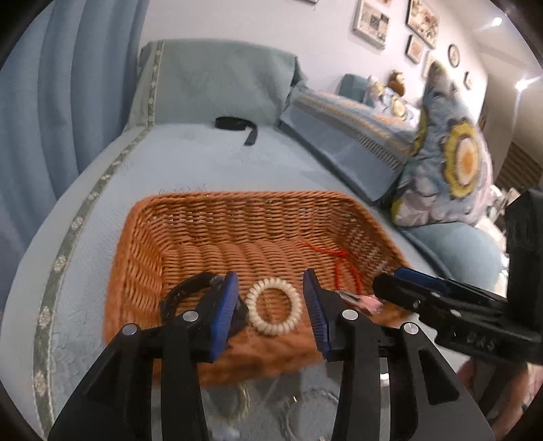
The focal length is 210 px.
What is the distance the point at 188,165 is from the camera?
0.433m

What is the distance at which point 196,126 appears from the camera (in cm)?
76.1

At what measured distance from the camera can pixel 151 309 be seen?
0.490 ft

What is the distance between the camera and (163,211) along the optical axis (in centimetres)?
21.2

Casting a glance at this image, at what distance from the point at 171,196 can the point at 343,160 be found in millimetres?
505

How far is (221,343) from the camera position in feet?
0.238

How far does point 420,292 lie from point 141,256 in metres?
0.230

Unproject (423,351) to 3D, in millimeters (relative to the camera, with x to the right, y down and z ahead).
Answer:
(57, 47, 51)

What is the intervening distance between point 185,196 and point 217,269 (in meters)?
0.088

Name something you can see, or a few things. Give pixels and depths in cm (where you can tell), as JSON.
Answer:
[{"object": "cream spiral hair tie", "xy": [274, 311]}, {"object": "black scrunchie", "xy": [183, 292], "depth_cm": 15.8}, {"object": "black strap", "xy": [238, 126], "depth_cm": 80.1}, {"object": "red cord", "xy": [339, 258]}, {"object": "orange wicker basket", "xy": [143, 237], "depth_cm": 18.3}]

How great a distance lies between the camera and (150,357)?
6.1 centimetres

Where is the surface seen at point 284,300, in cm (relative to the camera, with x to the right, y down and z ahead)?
(1.3, 7.4, 19.3)

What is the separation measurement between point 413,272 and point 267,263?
0.505ft

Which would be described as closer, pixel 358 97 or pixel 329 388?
pixel 329 388

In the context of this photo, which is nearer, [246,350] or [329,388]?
[246,350]

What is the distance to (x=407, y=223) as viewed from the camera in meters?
0.378

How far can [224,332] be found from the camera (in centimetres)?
8.0

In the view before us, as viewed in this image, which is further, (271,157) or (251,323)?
(271,157)
